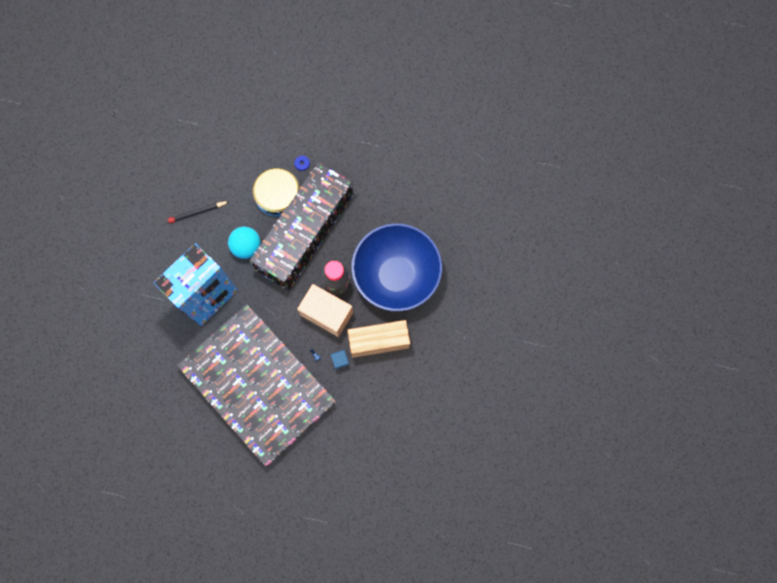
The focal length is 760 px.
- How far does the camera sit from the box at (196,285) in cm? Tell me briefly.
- Close to 121 centimeters.
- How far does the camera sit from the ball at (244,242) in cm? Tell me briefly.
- Close to 134 centimeters.
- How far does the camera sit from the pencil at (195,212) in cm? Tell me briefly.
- Close to 140 centimeters.
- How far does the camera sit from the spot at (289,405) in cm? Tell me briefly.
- Close to 130 centimeters.
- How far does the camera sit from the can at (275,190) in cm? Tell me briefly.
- Close to 138 centimeters.
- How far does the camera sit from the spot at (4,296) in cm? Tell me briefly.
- Close to 137 centimeters.
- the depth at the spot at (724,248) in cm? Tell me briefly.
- The spot at (724,248) sits about 140 centimeters away.
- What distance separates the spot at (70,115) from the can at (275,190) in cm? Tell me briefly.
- It comes to 44 centimeters.
